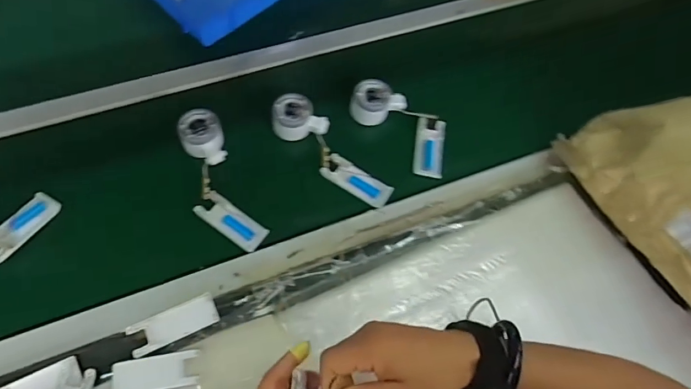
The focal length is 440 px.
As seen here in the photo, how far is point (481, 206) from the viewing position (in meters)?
0.68

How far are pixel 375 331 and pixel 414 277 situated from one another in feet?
0.89

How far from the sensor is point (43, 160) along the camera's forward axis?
68.6 cm

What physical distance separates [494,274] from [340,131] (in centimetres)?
31.5

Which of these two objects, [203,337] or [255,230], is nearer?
[203,337]

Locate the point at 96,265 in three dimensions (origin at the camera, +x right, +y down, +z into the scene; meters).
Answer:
(-0.430, 0.123, 0.732)

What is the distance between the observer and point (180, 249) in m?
0.80

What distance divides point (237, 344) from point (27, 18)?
639 mm

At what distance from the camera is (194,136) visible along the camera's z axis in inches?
24.45

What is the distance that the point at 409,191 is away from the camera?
670 mm

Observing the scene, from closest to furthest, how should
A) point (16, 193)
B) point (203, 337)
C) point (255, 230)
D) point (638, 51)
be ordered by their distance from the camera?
point (203, 337) → point (255, 230) → point (16, 193) → point (638, 51)

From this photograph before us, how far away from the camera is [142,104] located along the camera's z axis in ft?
2.46

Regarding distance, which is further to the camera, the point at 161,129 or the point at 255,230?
the point at 161,129

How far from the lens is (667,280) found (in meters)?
0.63

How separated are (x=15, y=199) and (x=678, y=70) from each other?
110.6 centimetres

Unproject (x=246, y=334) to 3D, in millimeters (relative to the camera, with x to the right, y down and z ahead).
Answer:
(-127, 177, 557)

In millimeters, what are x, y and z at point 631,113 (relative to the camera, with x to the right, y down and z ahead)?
(392, -112, 623)

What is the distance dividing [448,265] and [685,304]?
0.31 metres

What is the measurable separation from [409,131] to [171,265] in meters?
0.49

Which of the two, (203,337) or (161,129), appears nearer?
(203,337)

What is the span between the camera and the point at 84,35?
2.398ft

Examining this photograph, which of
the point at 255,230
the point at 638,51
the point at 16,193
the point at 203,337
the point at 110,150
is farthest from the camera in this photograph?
the point at 638,51

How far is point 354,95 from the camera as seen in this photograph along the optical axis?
0.68 m
